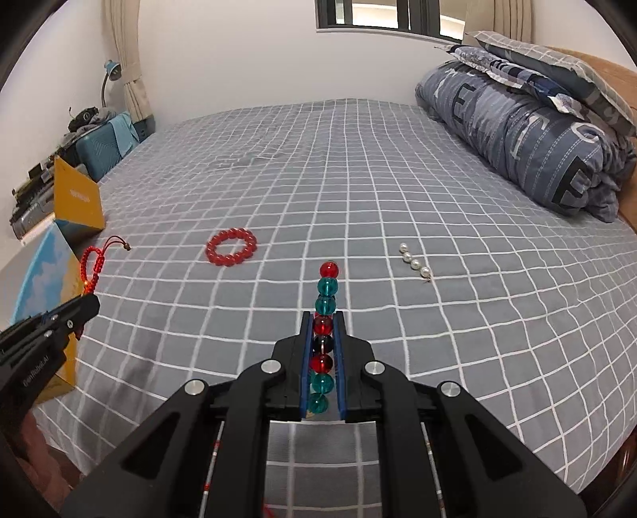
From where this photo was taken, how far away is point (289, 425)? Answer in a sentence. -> From the lens, point (289, 425) is about 0.155 m away.
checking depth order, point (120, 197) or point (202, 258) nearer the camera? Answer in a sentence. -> Of point (120, 197) and point (202, 258), the camera is closer to point (202, 258).
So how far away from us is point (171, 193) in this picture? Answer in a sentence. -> From the viewpoint of this photo, point (171, 193) is 0.485 m away.
